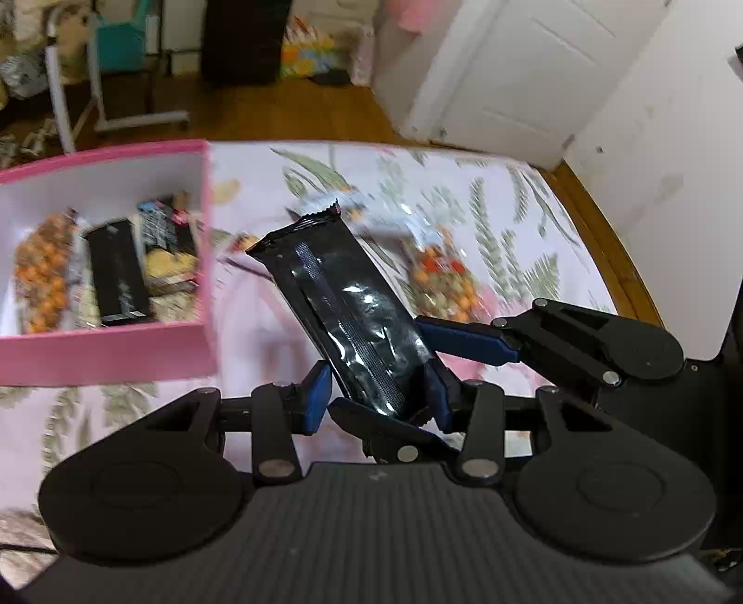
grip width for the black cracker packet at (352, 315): 1.8 inches.
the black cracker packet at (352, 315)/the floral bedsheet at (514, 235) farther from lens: The floral bedsheet.
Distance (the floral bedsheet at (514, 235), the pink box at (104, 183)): 22.3 inches.
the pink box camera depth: 10.8 inches.
